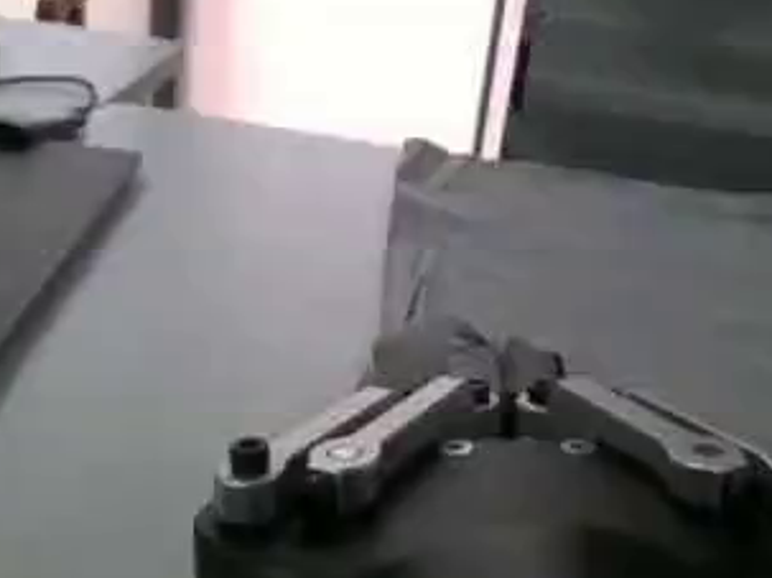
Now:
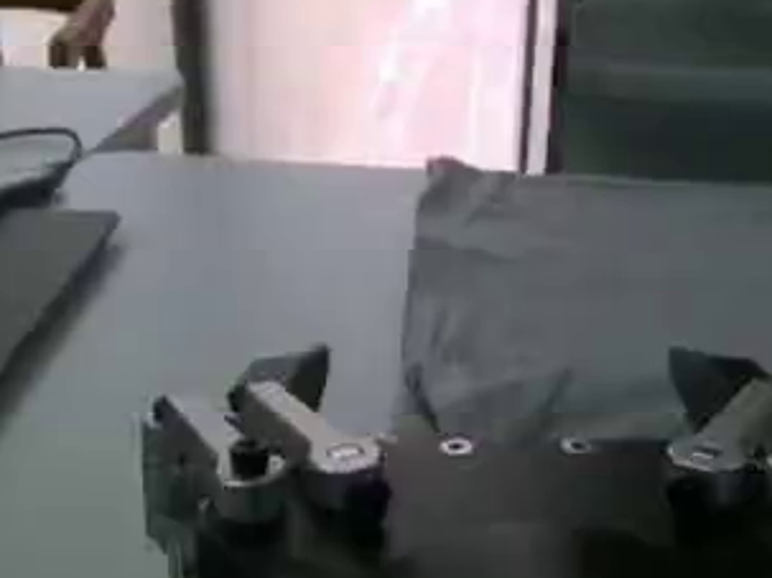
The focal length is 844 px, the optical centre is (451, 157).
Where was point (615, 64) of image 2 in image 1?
[569, 76]
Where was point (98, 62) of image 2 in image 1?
[79, 22]
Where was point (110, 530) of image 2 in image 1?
[159, 382]
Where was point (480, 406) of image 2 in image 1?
[444, 325]
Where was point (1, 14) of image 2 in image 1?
out of view
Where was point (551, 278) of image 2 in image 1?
[504, 241]
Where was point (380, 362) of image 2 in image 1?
[364, 289]
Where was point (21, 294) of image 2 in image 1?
[67, 208]
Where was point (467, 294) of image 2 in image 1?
[435, 246]
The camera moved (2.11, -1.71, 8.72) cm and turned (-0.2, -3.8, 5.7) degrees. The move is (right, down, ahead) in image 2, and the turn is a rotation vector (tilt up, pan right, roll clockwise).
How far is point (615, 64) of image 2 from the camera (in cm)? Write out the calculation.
In image 1: (569, 76)
Lens distortion: small
Without the rotation = (569, 76) rotated by (0.2, 3.8, -5.7) degrees = (618, 58)
Shift in y = 58 - 64 = -6 px, too small to triangulate
Depth ≈ 109.9 cm
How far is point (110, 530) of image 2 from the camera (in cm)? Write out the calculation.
In image 1: (159, 382)
Lens distortion: small
Without the rotation = (159, 382) rotated by (0.2, 3.8, -5.7) degrees = (243, 399)
Shift in x = 243 - 110 = 133 px
Pixels from centre = 243 - 451 = -208 px
Depth = (focal length * move right - pixels from centre * move ahead) / shift = (844 * 2.11 - (-208) * 8.72) / 133 = (1780.84 - (-1813.76)) / 133 = 3594.6 / 133 = 27.0 cm
